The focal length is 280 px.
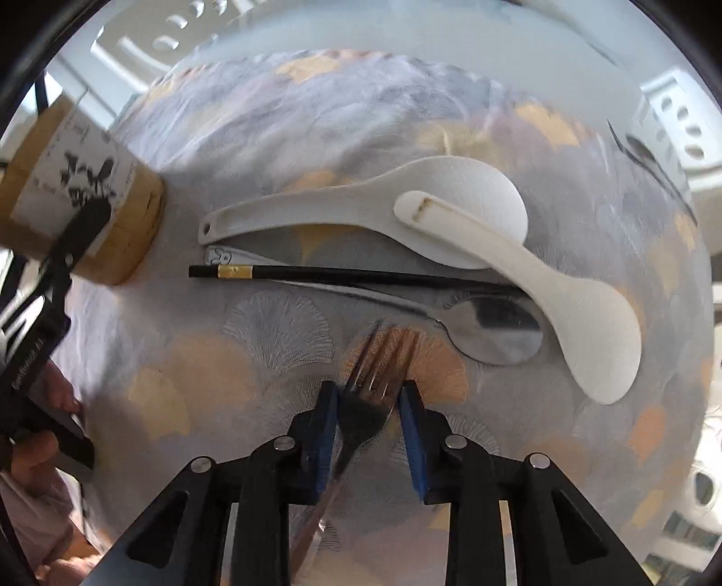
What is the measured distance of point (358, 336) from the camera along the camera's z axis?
0.116m

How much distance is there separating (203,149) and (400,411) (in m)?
0.192

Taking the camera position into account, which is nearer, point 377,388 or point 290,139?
point 377,388

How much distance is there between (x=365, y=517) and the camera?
0.350 feet

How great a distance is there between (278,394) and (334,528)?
0.240ft

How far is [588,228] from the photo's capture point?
0.118 metres

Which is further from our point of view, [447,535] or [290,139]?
[290,139]

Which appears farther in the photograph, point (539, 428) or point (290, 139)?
point (290, 139)

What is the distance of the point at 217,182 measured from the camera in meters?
0.130

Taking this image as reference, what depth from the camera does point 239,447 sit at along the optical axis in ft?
0.371

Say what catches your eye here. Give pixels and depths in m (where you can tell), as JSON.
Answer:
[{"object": "holder", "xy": [122, 225]}, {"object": "single black chopstick", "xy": [361, 274], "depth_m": 0.116}, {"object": "metal spoon", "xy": [492, 333], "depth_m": 0.113}, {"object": "metal fork", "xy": [363, 418], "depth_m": 0.109}, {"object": "patterned cloth", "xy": [271, 361], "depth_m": 0.117}]

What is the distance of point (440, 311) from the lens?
0.377 feet

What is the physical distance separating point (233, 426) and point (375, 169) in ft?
0.469

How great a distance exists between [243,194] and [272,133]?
45 mm

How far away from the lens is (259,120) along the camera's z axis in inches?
5.29

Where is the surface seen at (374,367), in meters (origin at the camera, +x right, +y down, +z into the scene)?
(0.005, 0.020, 0.112)

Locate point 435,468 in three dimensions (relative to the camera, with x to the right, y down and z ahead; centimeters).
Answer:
(2.0, 4.1, 6.7)

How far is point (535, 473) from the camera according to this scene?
0.057 metres
